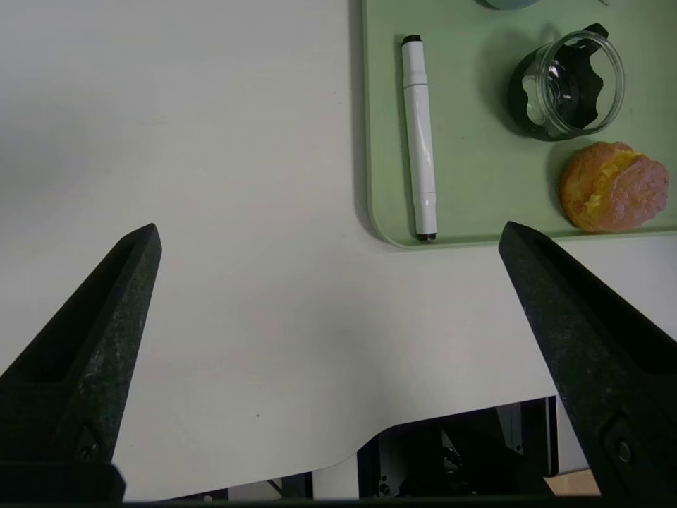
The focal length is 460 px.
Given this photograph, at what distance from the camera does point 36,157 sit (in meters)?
0.27

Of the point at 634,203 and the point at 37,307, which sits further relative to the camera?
the point at 634,203

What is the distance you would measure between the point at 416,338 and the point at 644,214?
205 millimetres

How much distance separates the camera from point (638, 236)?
0.45m

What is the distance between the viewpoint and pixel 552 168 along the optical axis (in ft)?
1.35

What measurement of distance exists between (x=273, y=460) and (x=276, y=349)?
0.280ft

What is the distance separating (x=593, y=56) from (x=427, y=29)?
0.440ft

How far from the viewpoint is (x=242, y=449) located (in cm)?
33.3

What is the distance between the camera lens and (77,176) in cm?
28.3

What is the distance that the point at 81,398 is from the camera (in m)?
0.07

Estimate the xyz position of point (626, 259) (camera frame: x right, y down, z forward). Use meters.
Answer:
(0.267, 0.005, 0.451)

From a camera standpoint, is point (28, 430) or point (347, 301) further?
point (347, 301)

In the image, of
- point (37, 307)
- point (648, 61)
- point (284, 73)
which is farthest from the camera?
point (648, 61)

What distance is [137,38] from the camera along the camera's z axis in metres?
0.29

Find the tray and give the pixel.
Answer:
(551, 228)

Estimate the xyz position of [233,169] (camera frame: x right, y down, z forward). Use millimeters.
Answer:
(-75, -60, 319)

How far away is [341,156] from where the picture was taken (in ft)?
1.14

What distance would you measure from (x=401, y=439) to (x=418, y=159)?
1.021ft
